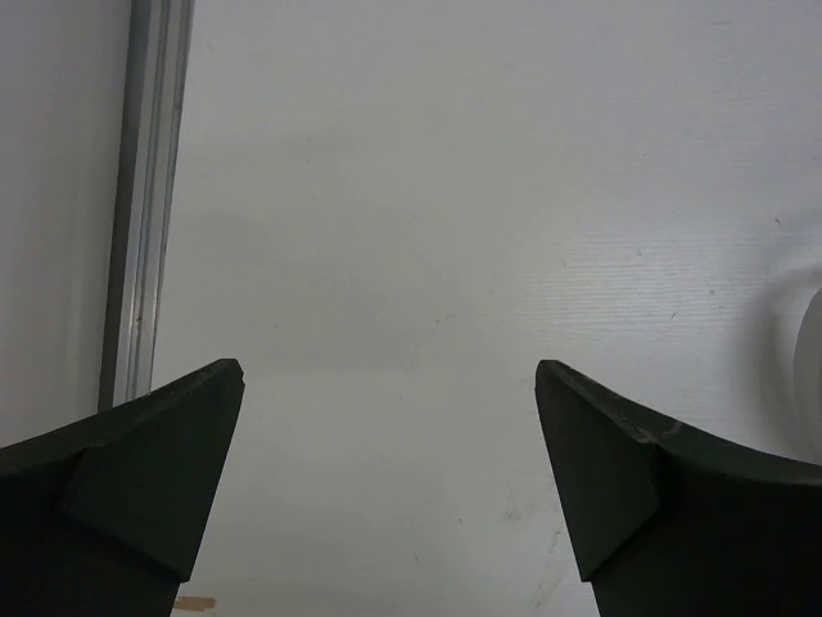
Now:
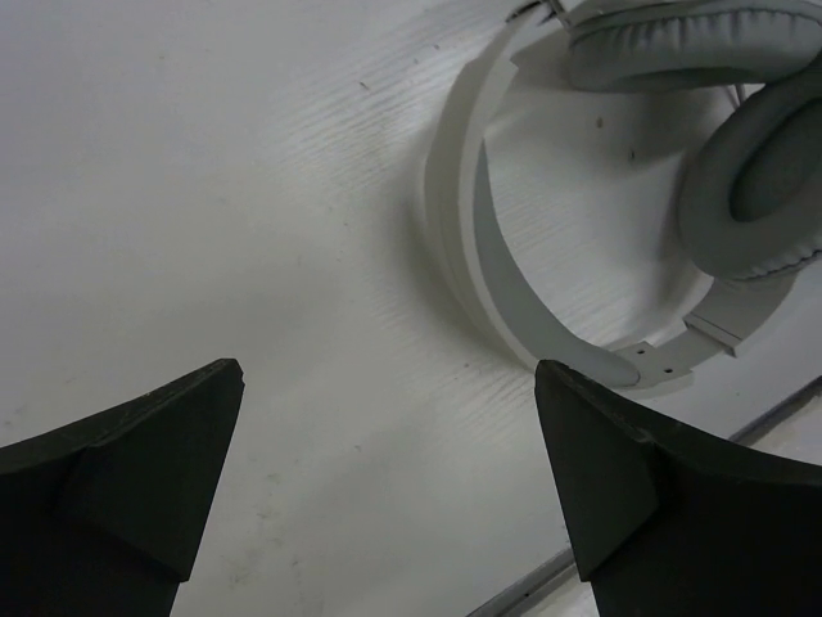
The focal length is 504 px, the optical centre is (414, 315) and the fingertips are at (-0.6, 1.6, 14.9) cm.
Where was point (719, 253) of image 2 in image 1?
out of view
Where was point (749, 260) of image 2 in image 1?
out of view
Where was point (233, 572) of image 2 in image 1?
[510, 510]
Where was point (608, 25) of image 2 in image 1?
out of view
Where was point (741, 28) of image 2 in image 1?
out of view
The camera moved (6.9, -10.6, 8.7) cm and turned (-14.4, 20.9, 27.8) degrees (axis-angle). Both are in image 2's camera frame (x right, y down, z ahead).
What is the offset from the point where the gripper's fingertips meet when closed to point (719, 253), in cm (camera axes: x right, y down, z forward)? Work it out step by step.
Match in image 1: out of view, so can't triangulate
Estimated depth ≈ 25.1 cm
Right of the camera ≈ 15.4 cm
Down from the camera ≈ -3.1 cm
Offset = (right, down, depth) - fingertips = (15.4, -3.1, 25.1) - (-0.6, 1.6, 14.9) = (16.0, -4.7, 10.2) cm
Is that point where the fingertips would close? no
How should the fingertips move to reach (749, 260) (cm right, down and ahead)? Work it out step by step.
Match in image 1: out of view, so can't triangulate
Estimated depth ≈ 23.6 cm
Right of the camera ≈ 15.9 cm
Down from the camera ≈ -2.6 cm
Offset = (right, down, depth) - fingertips = (15.9, -2.6, 23.6) - (-0.6, 1.6, 14.9) = (16.5, -4.2, 8.7) cm
Is that point where the fingertips would close? no
